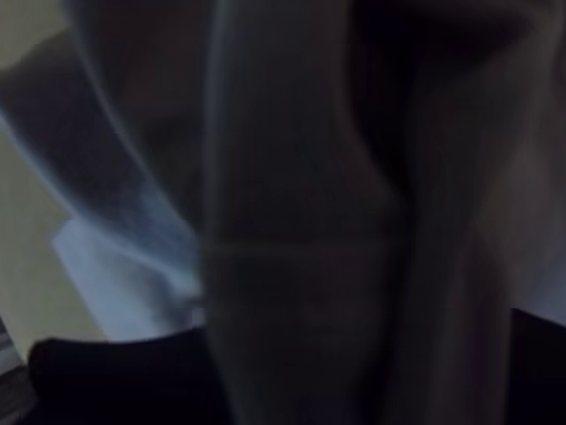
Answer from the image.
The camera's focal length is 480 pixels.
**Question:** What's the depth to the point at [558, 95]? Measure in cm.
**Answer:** 12.0 centimeters

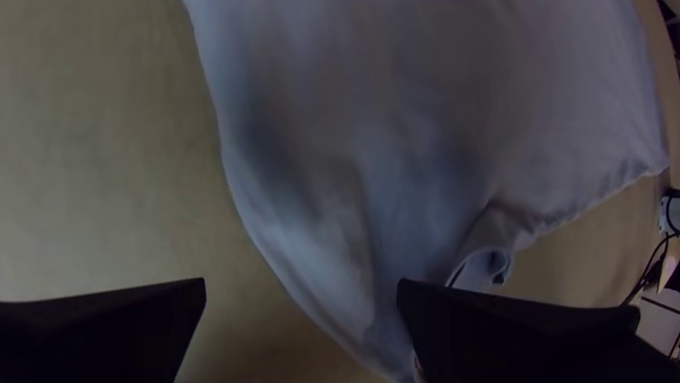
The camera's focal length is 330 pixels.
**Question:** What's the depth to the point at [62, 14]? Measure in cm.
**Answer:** 11.8 centimeters

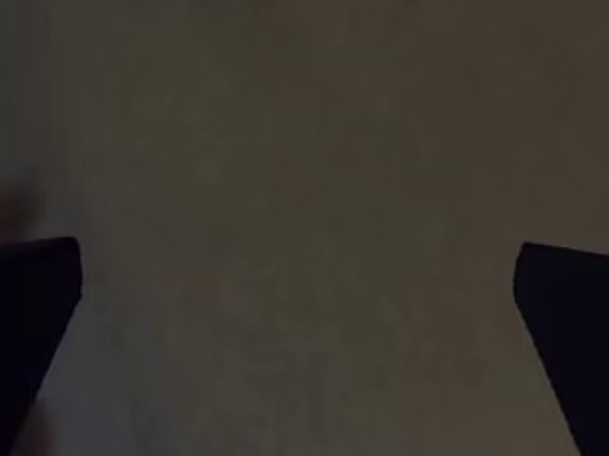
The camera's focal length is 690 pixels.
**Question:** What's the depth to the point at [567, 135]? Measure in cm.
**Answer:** 29.1 centimeters

